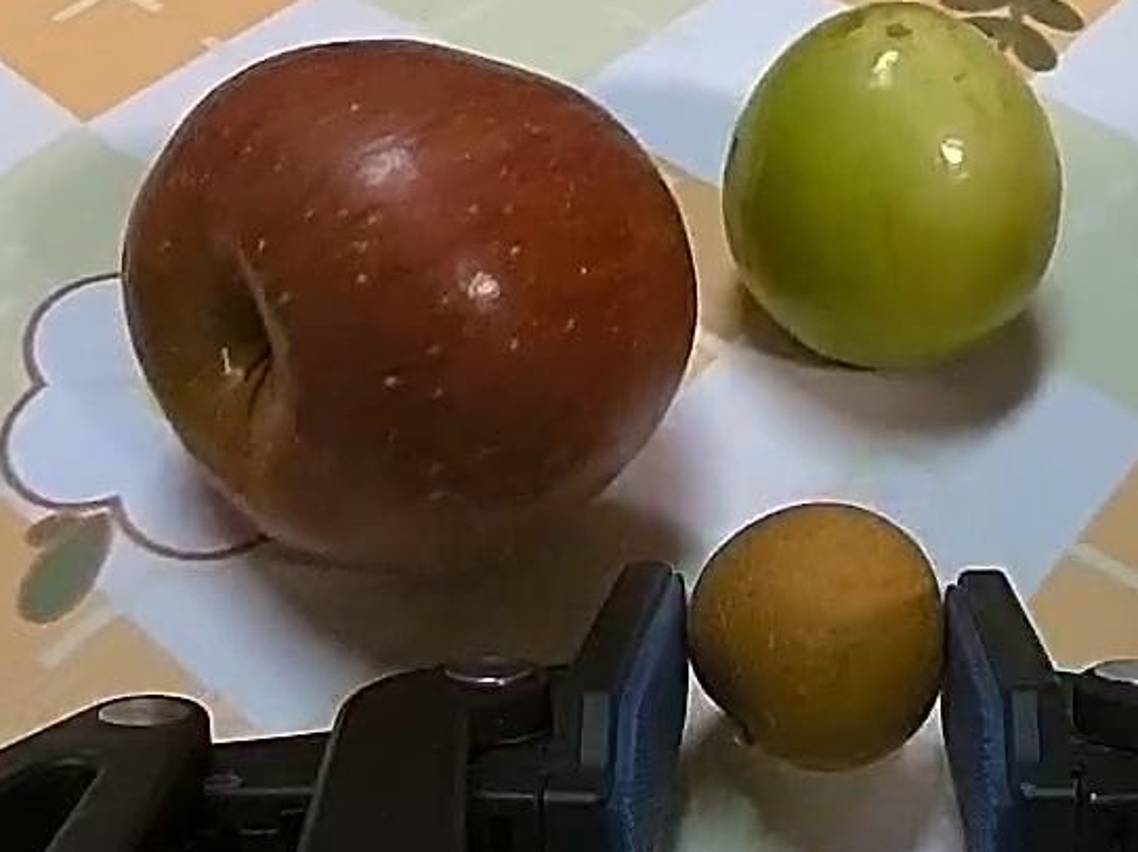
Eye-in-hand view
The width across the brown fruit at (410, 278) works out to 6.1 centimeters.
